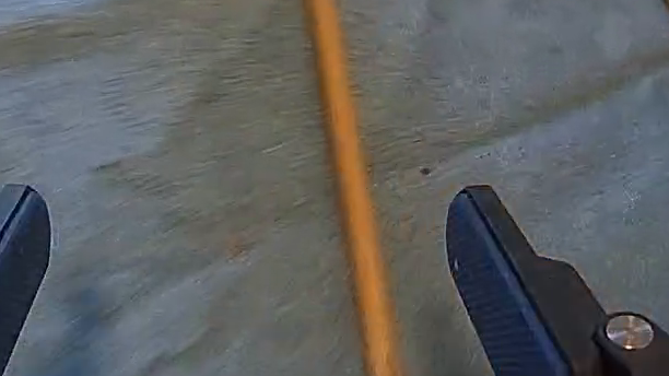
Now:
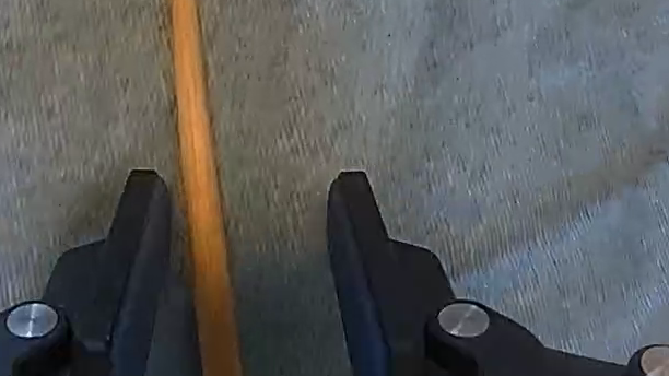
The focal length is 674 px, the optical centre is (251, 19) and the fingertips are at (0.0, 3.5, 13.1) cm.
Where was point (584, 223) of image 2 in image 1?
[569, 120]
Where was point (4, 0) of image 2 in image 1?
out of view
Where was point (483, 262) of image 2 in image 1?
[493, 141]
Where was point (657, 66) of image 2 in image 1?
[612, 23]
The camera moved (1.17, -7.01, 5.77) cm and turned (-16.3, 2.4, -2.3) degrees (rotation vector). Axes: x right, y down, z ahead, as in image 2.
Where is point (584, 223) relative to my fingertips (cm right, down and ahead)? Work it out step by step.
In image 1: (569, 120)
Lens distortion: large, but it has little effect on this depth
With the camera's turn undone = (569, 120) rotated by (16.3, -2.4, 2.3) degrees = (533, -61)
Shift in y = -61 - 223 = -284 px
Pixels from centre = -61 - 19 = -80 px
Depth = (focal length * move down - pixels from centre * move ahead) / shift = (674 * (-7.01) - (-80) * 5.77) / (-284) = (-4724.74 - (-461.6)) / (-284) = -4263.14 / (-284) = 15.0 cm
Right of the camera ≈ 8.4 cm
Down from the camera ≈ 5.2 cm
From the fingertips = (right, down, depth) - fingertips = (8.4, 5.2, 15.0) - (0.0, 3.5, 13.1) = (8.4, 1.7, 1.9) cm
Between the fingers? no
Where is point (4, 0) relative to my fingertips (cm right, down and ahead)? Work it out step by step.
In image 1: out of view, so can't triangulate
Depth by eye ≈ 13.5 cm
Right of the camera ≈ -5.2 cm
Down from the camera ≈ -0.4 cm
From the fingertips = (right, down, depth) - fingertips = (-5.2, -0.4, 13.5) - (0.0, 3.5, 13.1) = (-5.2, -3.9, 0.4) cm
Between the fingers? no
